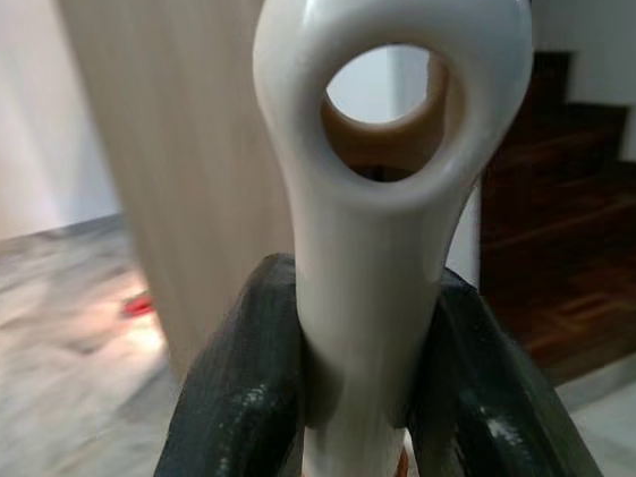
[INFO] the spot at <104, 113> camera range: 915mm
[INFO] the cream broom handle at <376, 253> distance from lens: 58mm
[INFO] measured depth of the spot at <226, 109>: 976mm
